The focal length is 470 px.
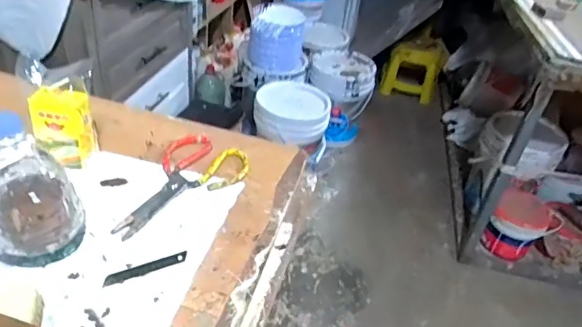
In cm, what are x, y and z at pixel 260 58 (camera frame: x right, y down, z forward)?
(-13.3, -45.2, 202.2)

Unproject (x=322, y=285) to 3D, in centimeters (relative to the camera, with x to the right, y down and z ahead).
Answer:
(10.6, 41.0, 158.3)

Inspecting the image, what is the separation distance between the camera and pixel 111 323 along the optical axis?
1.611ft

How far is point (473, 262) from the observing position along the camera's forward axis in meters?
1.654

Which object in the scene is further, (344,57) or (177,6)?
(344,57)

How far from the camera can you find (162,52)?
1.691 meters

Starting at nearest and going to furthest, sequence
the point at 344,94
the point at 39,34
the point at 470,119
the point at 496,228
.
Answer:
the point at 39,34, the point at 496,228, the point at 344,94, the point at 470,119

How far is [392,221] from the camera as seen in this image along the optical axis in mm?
1747

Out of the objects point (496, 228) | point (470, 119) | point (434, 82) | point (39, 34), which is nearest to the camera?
point (39, 34)

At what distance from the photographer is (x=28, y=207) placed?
50.2 centimetres

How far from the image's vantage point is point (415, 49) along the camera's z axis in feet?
8.715

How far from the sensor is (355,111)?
2.082 metres

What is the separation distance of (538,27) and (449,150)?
959 mm

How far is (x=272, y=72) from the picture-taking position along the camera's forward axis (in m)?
2.027

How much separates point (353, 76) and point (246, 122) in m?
0.513

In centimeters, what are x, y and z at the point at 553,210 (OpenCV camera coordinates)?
(93.5, 16.7, 167.2)

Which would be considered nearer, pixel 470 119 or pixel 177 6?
pixel 177 6

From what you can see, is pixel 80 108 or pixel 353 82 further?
pixel 353 82

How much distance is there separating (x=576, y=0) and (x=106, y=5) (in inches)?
64.31

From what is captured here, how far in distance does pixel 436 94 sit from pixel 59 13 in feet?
6.711

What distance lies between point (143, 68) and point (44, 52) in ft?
1.201

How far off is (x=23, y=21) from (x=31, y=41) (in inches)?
2.20

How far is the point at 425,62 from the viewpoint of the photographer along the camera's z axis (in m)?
2.611
